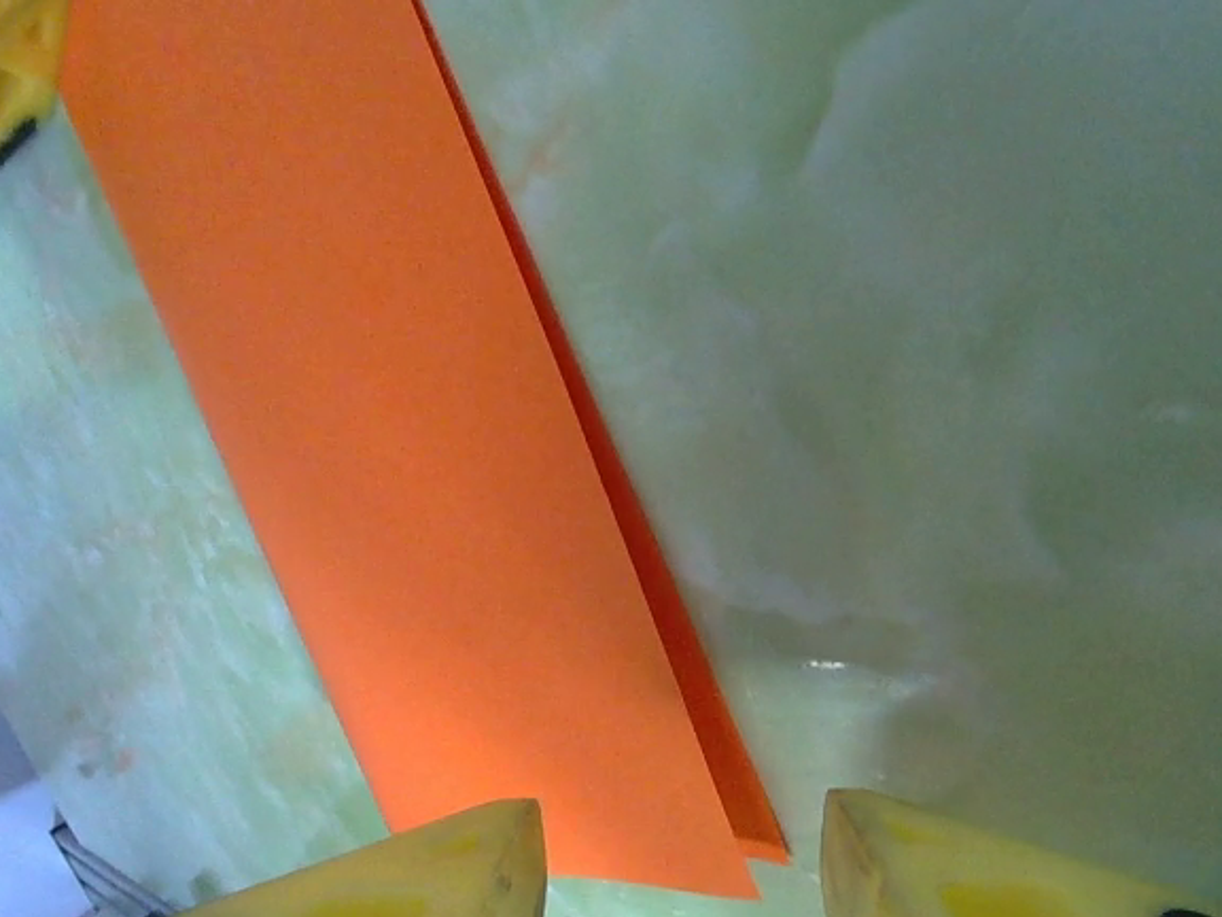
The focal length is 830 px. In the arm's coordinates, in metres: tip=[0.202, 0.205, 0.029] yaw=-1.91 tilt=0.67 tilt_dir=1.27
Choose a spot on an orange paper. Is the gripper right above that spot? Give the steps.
Orange paper: at (276, 147)
Where the gripper would land: (772, 742)
Offset right in the image: about -0.083 m
Offset up in the image: about 0.071 m
Image right, in the arm's axes = (cos(yaw), sin(yaw)) = (cos(-1.91), sin(-1.91)) = (-0.333, -0.943)
Image up, in the arm's axes = (-sin(yaw), cos(yaw)) = (0.943, -0.333)
Move = offset right * image right + offset up * image up = -0.083 * (-0.333, -0.943) + 0.071 * (0.943, -0.333) = (0.095, 0.055) m
New position = tip + move = (0.202, 0.205) + (0.095, 0.055) = (0.297, 0.260) m
Length of the move = sqrt(0.095^2 + 0.055^2) = 0.110 m
Lined up (within 0.02 m)? 0.110 >= 0.02, so no
